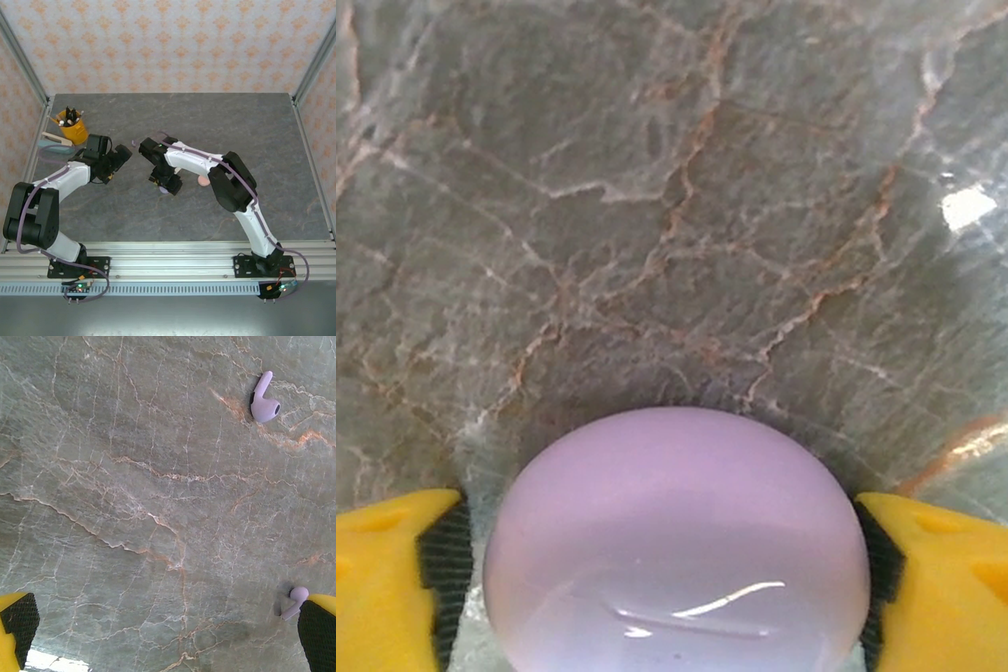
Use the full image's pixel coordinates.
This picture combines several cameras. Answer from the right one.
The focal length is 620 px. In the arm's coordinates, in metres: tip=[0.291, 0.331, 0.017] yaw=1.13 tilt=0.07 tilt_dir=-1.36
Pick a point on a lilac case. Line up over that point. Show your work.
Lilac case: pixel (677, 537)
Spot straight below the gripper: (658, 519)
Gap right in the picture ≈ 0.003 m
Gap up in the picture ≈ 0.012 m (as if seen from straight overhead; perspective puts the point's pixel below the landing spot)
Picture right, in the arm's axes = (cos(yaw), sin(yaw)) = (cos(1.13), sin(1.13)) = (0.427, 0.904)
Picture up, in the arm's axes = (-sin(yaw), cos(yaw)) = (-0.904, 0.427)
Move = gap right · picture right + gap up · picture up = 0.003 · (0.427, 0.904) + 0.012 · (-0.904, 0.427) = (-0.010, 0.008) m
Target = tip + move = (0.291, 0.331) + (-0.010, 0.008) = (0.281, 0.339) m
Distance to move = √((-0.010)² + 0.008²) = 0.013 m
Lined up before the move (within 0.02 m)? 0.013 < 0.02, so yes
